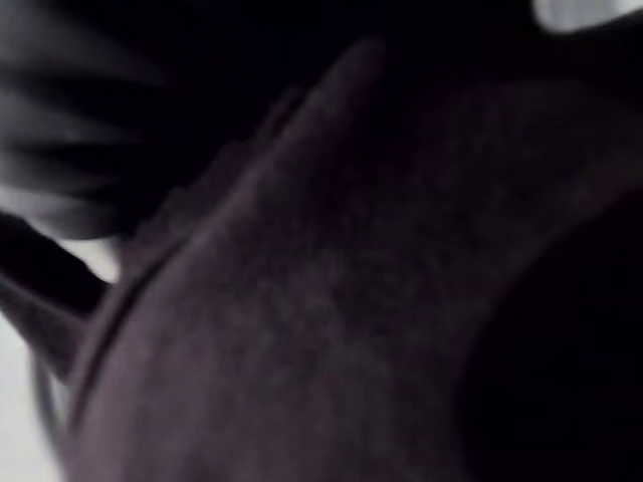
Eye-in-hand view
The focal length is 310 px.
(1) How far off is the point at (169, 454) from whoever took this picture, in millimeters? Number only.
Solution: 63
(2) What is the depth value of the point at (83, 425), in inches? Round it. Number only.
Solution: 3
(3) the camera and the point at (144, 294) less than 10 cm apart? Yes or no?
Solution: yes
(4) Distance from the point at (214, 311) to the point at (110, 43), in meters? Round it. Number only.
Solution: 0.05
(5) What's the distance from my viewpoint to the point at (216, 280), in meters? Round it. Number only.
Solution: 0.06
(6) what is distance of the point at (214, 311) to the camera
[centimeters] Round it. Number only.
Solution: 6
